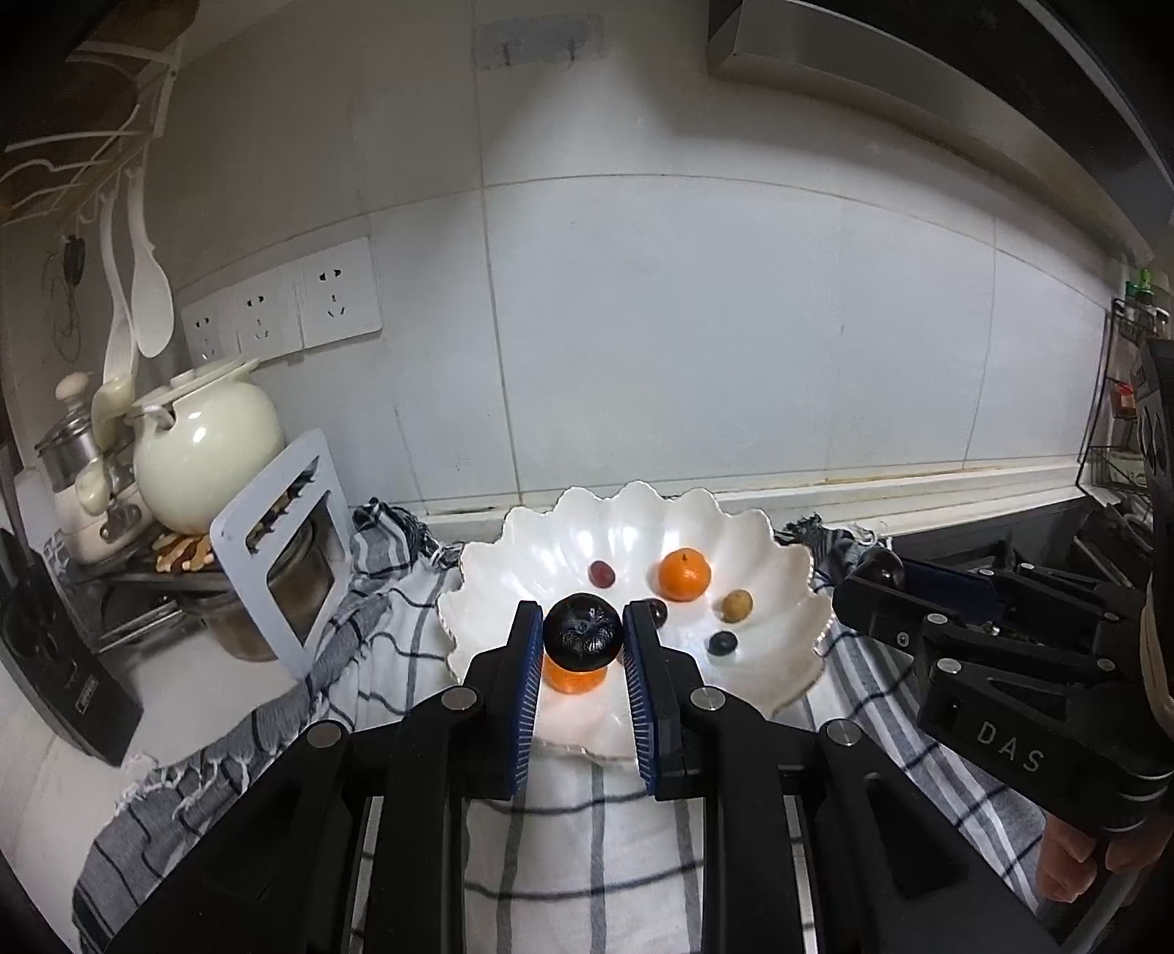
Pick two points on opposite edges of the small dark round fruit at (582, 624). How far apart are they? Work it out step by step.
True size ≈ 2.2 cm
Endpoints: (582, 593), (582, 671)
Apparent size = 671 - 593 = 78 px
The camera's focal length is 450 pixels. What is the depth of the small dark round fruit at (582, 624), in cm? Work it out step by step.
Depth = focal length · true size / apparent size = 450 · 2.2 / 78 = 12.7 cm
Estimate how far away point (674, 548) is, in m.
0.420
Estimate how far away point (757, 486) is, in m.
0.464
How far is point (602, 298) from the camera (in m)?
0.364
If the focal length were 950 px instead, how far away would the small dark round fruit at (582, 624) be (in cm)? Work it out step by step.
Depth = focal length · true size / apparent size = 950 · 2.2 / 78 = 26.8 cm
